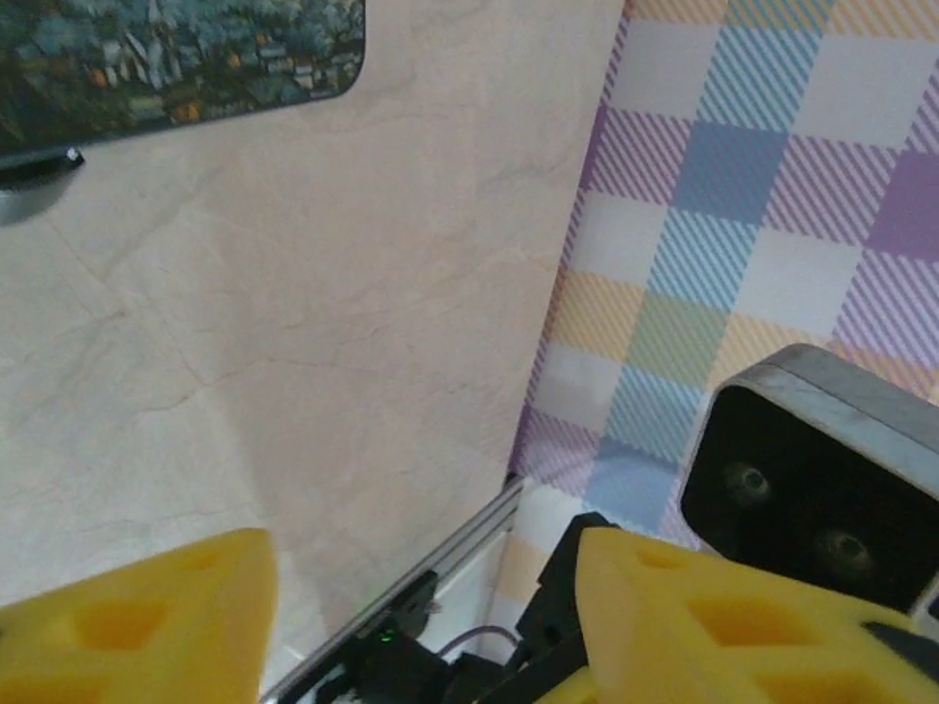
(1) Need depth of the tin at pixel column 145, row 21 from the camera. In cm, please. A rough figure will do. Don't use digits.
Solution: thirteen centimetres
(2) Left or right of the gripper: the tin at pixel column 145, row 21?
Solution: left
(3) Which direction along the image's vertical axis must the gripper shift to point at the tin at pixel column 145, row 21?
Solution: up
